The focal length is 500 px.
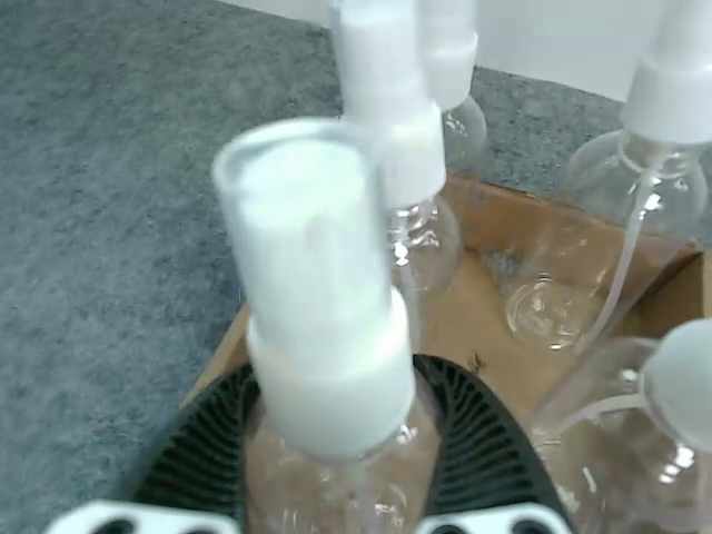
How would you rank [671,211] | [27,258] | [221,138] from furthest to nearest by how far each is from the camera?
[221,138], [27,258], [671,211]

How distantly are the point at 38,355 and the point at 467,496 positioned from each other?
0.197 metres

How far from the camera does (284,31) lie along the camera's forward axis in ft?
1.103

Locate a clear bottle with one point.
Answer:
(335,501)

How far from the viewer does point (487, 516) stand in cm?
7.3

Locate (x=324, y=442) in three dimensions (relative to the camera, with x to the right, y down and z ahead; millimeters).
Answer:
(-8, 33, 95)

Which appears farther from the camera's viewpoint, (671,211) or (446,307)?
(446,307)

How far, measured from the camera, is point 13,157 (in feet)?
0.885

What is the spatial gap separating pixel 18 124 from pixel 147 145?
8.0 cm

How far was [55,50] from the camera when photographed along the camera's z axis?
0.324 m

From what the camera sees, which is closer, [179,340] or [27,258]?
[179,340]

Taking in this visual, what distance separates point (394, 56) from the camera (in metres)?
0.093

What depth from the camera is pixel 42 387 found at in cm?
19.9

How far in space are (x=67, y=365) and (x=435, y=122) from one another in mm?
182

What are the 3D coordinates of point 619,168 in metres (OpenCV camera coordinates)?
(0.069, -0.027, 0.140)

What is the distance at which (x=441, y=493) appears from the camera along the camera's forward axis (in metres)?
0.083

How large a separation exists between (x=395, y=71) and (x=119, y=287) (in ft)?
0.591

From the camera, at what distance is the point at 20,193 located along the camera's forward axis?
0.839ft
